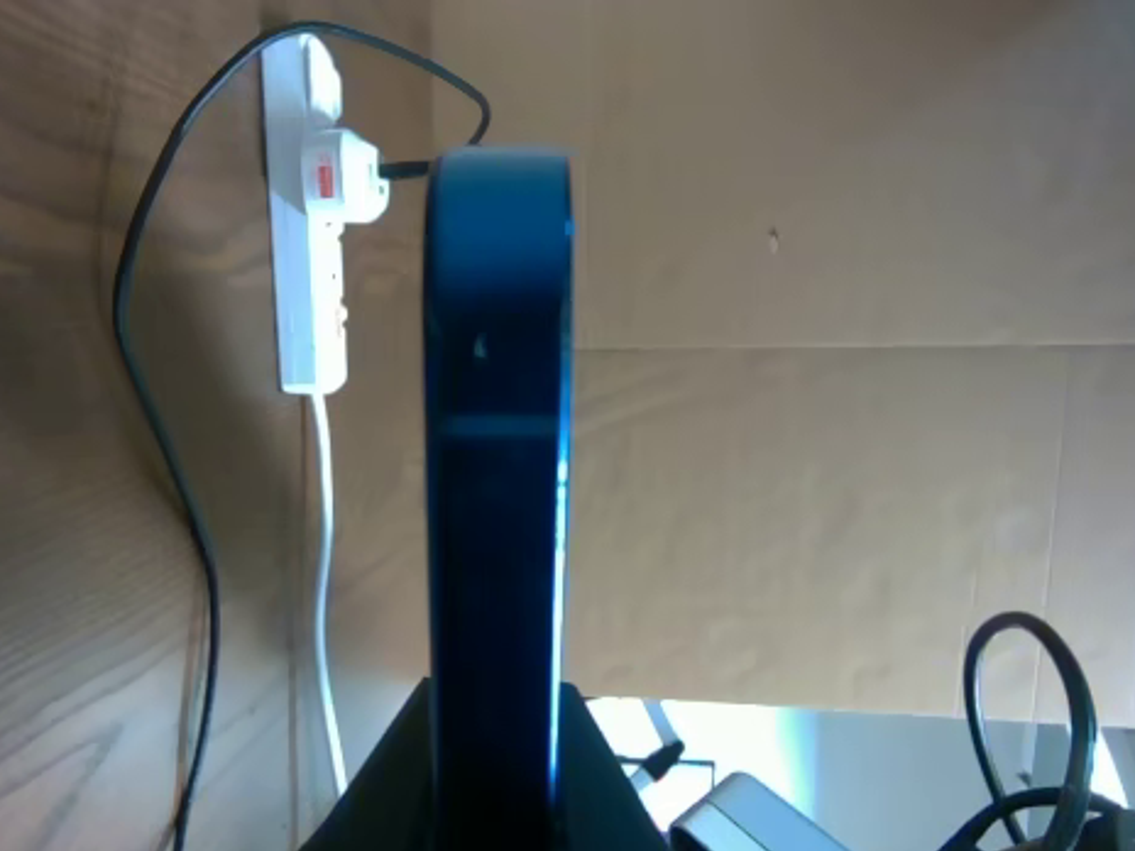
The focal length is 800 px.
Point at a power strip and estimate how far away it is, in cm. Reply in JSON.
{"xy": [324, 162], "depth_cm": 43.8}
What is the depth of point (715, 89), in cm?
82.3
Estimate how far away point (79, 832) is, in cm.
30.1
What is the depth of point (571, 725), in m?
0.08
